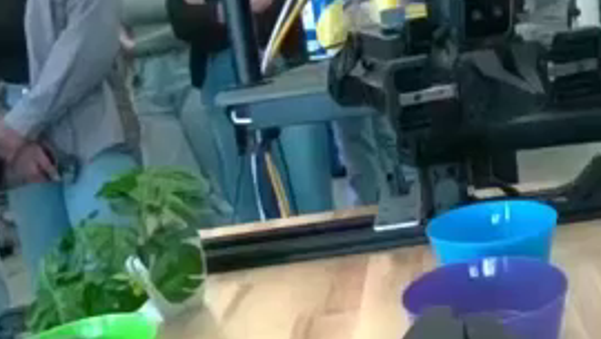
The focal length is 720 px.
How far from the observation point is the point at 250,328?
63.7 centimetres

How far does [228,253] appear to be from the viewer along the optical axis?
2.812 feet

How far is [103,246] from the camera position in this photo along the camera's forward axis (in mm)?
685

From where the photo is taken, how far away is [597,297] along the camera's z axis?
1.904 ft

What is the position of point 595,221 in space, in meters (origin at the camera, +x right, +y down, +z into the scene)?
(0.313, 0.055, 0.729)

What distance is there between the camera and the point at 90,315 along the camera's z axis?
0.66 metres

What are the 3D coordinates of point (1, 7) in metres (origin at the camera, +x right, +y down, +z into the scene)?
(-0.686, -0.372, 1.815)

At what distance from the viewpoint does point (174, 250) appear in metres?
0.70

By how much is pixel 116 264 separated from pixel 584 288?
16.54 inches

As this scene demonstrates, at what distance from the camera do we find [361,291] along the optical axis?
661 millimetres

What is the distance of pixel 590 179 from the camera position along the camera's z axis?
78.1 centimetres

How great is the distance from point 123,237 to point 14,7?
1290mm

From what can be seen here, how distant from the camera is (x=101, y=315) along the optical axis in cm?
65.8

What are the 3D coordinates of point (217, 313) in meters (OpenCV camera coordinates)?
(-0.075, 0.135, 0.683)
